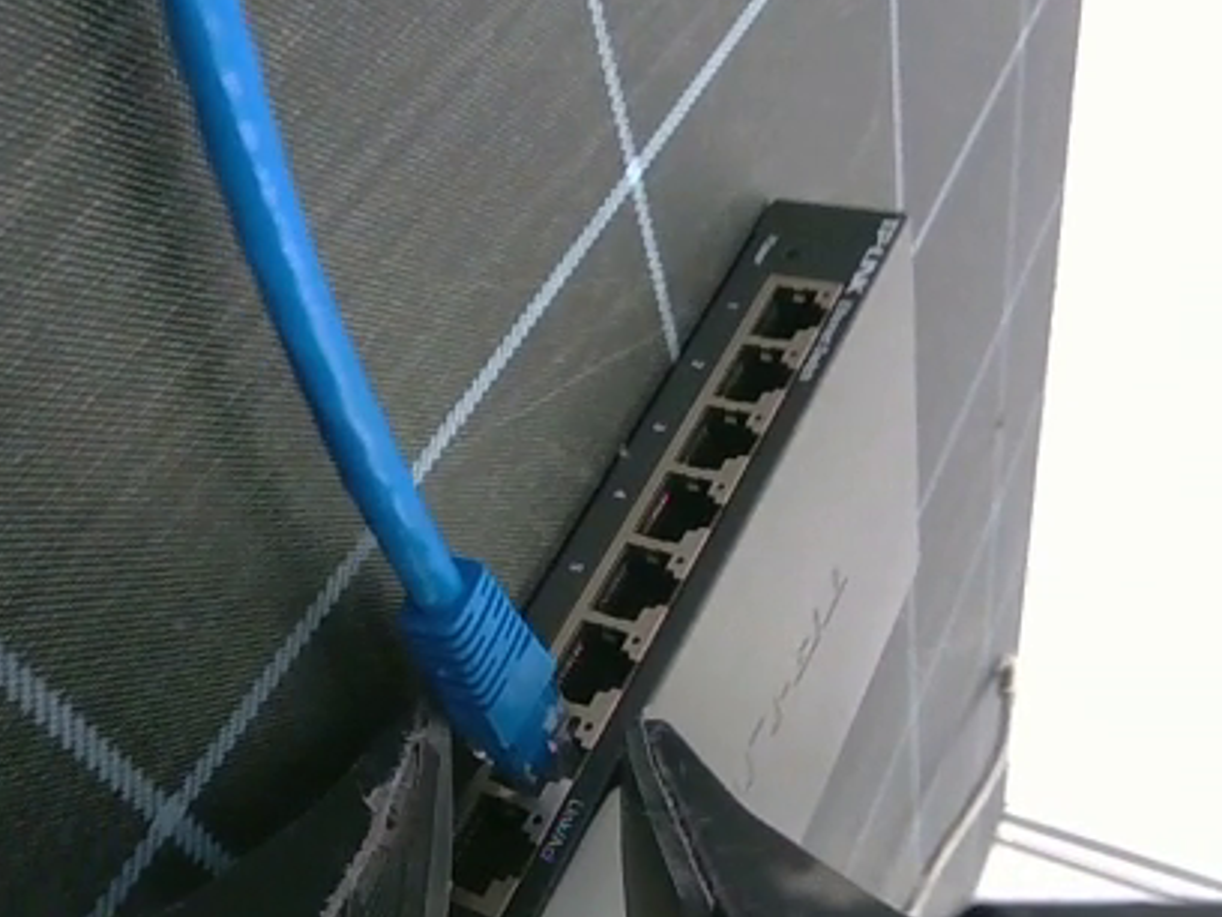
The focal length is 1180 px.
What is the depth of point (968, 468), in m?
0.432
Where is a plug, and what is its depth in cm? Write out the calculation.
Location: (480, 657)
Edge pixels: (444, 710), (538, 641)
Size in the image = √((538 − 444)² + (710 − 641)²) = 117 px
True size ≈ 1.4 cm
Distance from the camera = focal length × true size / size in the image = 1180 × 1.4 / 117 = 14.1 cm
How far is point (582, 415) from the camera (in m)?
0.173
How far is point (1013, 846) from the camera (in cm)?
92.7
